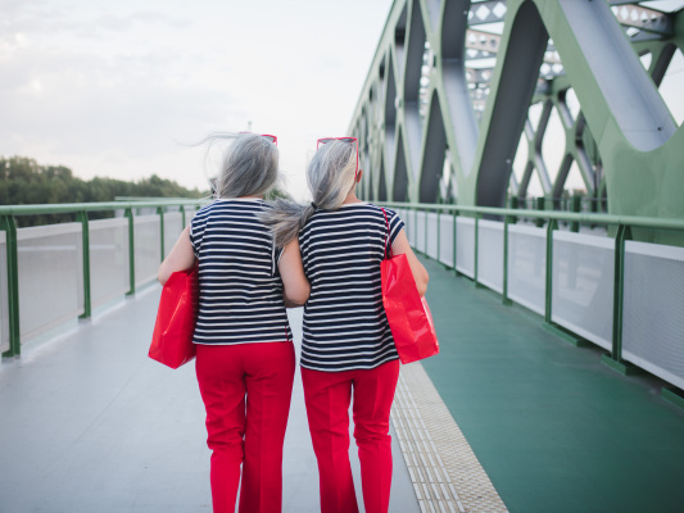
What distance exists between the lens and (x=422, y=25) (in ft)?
58.9

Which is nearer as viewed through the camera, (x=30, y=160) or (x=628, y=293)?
(x=628, y=293)

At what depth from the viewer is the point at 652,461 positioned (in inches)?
112

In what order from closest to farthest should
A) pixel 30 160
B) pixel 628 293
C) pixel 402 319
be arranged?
pixel 402 319, pixel 628 293, pixel 30 160

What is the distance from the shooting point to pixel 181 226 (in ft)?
32.7

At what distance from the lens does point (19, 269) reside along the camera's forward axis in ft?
14.9

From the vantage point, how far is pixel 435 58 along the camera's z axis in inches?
551

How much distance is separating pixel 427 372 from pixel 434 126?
40.0ft

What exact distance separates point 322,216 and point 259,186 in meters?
0.26

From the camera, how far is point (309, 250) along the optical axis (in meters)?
2.07

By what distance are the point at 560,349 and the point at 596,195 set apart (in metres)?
27.6

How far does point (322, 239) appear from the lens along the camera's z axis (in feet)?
6.67

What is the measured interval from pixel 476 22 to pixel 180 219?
10571mm

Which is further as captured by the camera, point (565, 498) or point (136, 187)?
point (136, 187)

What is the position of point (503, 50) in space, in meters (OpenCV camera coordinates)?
(2.49, -3.17, 9.36)

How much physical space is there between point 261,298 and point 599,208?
23687 millimetres

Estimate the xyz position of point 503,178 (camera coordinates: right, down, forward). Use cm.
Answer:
(297, -143, 1118)

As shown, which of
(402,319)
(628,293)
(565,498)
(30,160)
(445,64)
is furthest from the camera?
(30,160)

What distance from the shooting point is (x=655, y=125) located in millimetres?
5540

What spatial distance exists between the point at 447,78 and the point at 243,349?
1245 cm

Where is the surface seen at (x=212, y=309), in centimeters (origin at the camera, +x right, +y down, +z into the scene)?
(-44, 18, 207)

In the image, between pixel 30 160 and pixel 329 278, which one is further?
pixel 30 160

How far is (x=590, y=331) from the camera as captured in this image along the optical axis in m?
4.73
